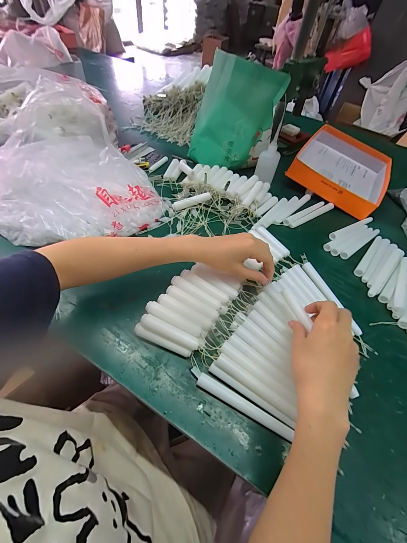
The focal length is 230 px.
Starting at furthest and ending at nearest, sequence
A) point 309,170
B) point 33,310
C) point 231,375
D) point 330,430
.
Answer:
point 309,170, point 231,375, point 33,310, point 330,430

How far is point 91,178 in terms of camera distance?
46.9 centimetres

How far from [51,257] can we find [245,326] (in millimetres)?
278

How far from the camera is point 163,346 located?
0.33 m

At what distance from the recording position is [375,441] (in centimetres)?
29.3

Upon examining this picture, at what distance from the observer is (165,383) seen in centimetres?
31.3

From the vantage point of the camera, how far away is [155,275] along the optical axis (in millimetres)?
427

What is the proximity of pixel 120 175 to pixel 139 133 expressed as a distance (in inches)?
16.57

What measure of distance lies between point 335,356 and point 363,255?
34.8 cm

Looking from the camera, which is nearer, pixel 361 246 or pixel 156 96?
pixel 361 246

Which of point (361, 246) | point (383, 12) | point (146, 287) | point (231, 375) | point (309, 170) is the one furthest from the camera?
point (383, 12)

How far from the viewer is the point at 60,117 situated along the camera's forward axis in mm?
561

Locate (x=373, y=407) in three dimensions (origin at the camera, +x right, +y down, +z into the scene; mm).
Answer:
(231, 185, 315)

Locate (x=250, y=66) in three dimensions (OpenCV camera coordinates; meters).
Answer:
(0.092, -0.403, 0.457)

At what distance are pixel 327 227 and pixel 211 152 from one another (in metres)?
0.35

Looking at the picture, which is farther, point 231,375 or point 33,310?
point 231,375

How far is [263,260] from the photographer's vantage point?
34.7 cm

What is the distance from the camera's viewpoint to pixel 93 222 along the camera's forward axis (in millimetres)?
457

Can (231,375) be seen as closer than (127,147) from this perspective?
Yes

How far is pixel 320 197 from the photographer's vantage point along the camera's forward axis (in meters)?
0.59

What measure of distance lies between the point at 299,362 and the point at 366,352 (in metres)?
0.19

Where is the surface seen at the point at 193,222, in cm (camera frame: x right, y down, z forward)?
(-2.2, -10.9, 51.9)

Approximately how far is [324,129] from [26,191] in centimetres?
82.9
